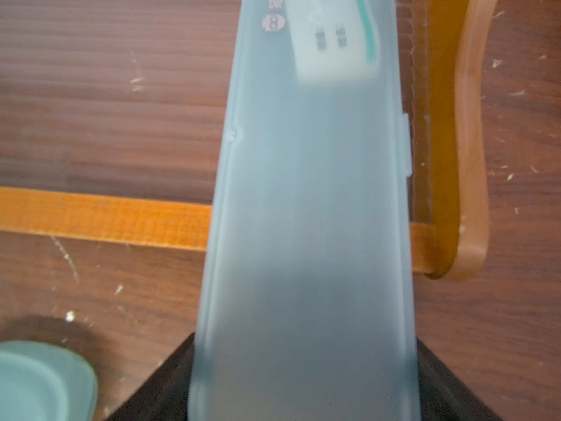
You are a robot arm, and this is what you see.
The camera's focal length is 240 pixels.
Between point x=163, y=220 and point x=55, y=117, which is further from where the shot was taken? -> point x=55, y=117
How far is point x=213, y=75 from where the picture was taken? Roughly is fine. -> 143 millimetres
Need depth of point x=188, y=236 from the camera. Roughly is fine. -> 107 millimetres
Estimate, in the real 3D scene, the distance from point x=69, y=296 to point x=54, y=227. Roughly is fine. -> 42 millimetres
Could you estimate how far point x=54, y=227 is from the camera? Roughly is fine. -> 114 millimetres
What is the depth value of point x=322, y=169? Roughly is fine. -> 96 millimetres
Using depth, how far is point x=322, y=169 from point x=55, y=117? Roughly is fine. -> 164 millimetres
